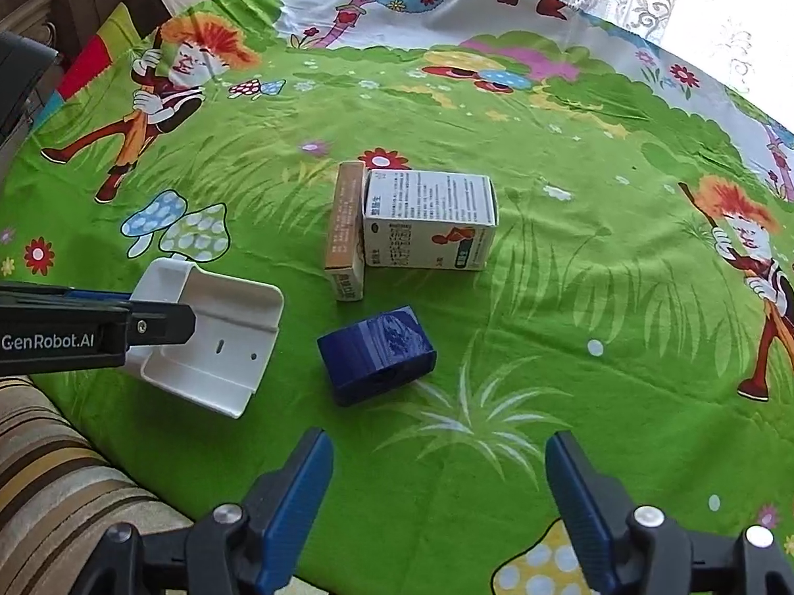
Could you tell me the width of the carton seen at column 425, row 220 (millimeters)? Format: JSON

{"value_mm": 67}

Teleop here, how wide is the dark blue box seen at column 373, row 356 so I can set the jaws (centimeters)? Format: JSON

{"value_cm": 4.7}

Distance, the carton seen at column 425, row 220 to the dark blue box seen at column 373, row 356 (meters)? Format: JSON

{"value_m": 0.072}

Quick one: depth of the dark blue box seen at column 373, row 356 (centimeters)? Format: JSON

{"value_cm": 17.5}

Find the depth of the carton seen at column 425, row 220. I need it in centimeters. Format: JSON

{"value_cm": 19.5}

